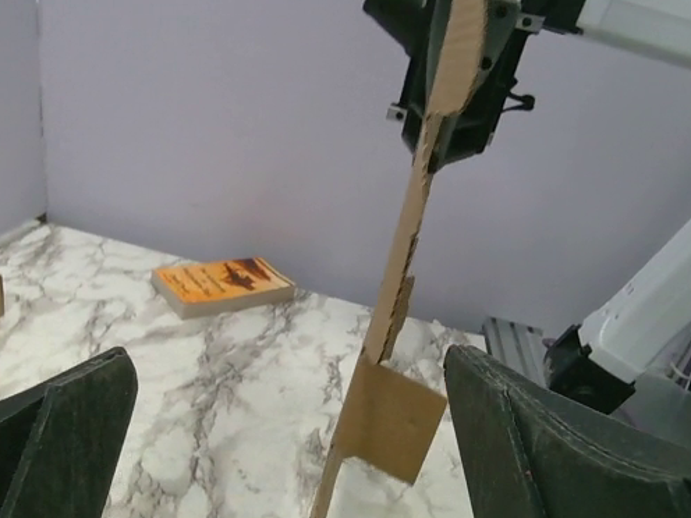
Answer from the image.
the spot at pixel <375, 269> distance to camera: 87 centimeters.
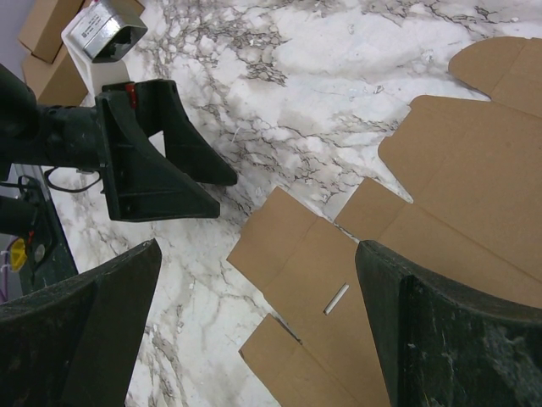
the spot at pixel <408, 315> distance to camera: 10 centimeters.
